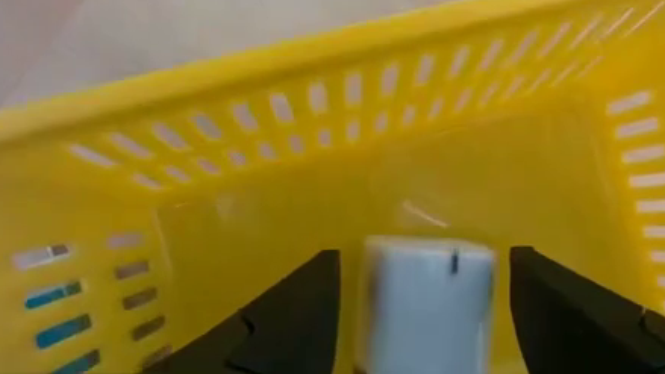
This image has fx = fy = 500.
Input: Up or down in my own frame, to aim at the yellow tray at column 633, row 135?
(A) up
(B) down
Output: A
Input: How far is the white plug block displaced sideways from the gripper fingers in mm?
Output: left 3 millimetres
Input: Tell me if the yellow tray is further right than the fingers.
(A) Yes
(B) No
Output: A
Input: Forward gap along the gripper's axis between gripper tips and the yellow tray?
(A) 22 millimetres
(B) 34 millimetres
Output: B
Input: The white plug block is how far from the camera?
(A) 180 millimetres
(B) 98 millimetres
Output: B
